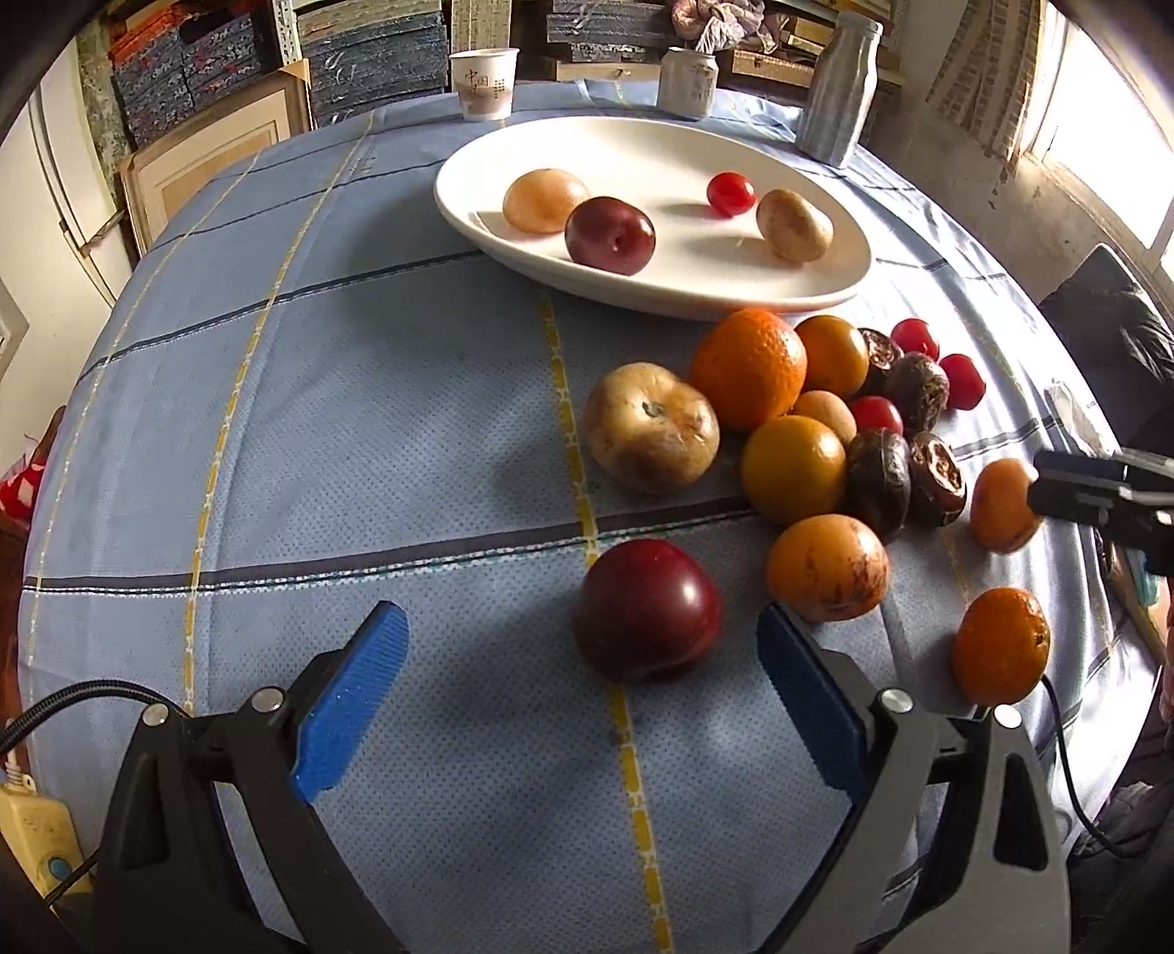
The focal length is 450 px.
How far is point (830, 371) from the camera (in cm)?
15.7
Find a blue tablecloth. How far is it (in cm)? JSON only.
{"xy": [331, 441], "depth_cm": 16.0}
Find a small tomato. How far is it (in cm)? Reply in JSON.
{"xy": [731, 193], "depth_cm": 22.3}
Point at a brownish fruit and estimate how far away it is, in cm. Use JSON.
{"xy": [795, 224], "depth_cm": 19.1}
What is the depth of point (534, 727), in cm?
11.8
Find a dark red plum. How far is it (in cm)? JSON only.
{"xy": [646, 610], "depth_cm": 10.4}
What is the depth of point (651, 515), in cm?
15.1
